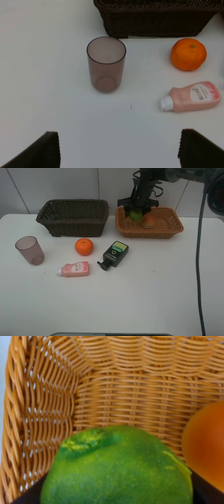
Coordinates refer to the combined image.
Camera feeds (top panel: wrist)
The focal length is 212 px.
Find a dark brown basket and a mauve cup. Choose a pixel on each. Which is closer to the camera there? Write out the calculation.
Dark brown basket: at (157, 24), depth: about 50.2 cm
Mauve cup: at (105, 64), depth: about 35.7 cm
Comparison: 35.7 < 50.2
Answer: mauve cup
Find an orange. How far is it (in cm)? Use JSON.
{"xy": [188, 54], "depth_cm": 45.3}
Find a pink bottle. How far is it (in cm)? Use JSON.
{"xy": [192, 97], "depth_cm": 40.3}
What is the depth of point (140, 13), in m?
0.468
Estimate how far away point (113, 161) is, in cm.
36.1
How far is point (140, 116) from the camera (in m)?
0.413
